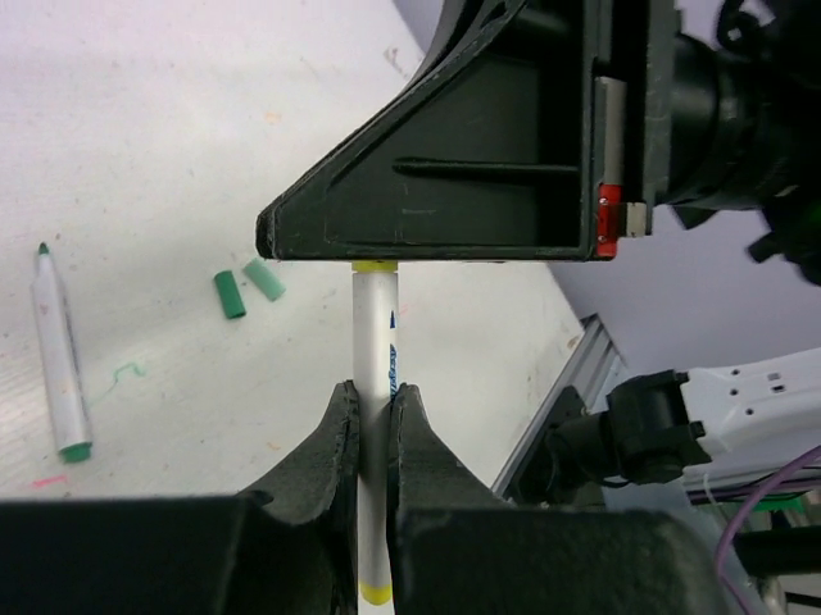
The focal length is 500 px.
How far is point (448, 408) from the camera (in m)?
0.441
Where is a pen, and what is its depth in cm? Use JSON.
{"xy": [67, 409], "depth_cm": 22.9}
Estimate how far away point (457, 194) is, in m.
0.131
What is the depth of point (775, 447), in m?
0.659
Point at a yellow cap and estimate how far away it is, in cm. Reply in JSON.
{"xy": [361, 265], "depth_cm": 12.9}
